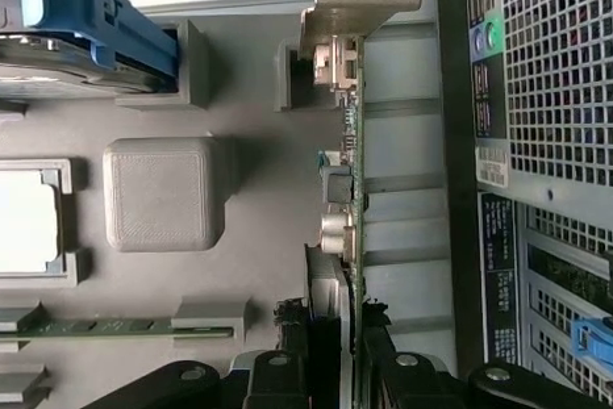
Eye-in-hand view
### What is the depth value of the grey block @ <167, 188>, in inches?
The camera is 5.1 inches from the grey block @ <167, 188>.

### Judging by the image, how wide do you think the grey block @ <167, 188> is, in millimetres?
That'd be about 31 millimetres.

